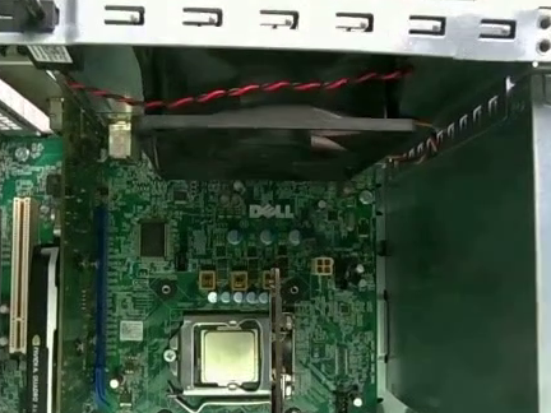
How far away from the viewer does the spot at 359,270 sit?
It's 29.5cm away.
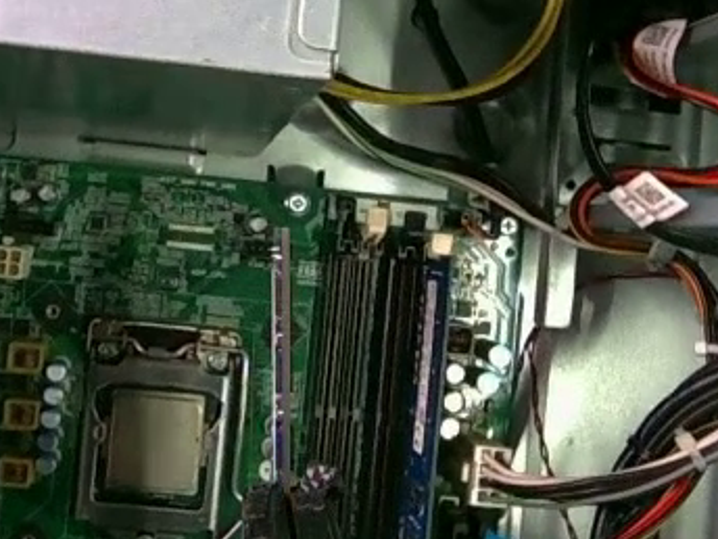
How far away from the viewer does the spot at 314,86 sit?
It's 14.2cm away.
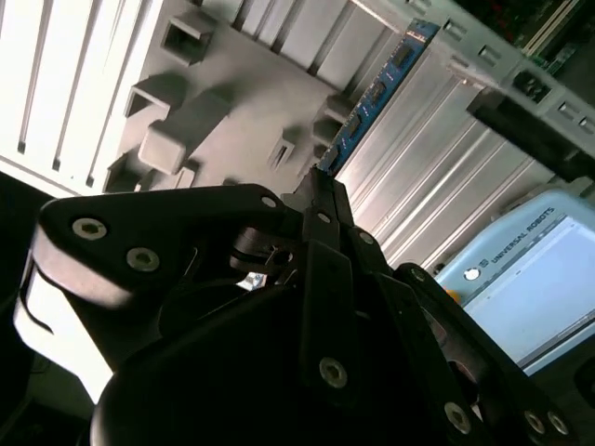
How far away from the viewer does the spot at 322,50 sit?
It's 34.0cm away.
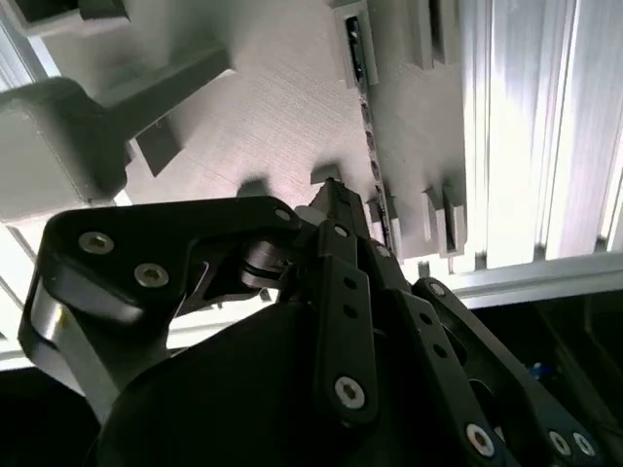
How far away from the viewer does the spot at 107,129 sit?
It's 9.2cm away.
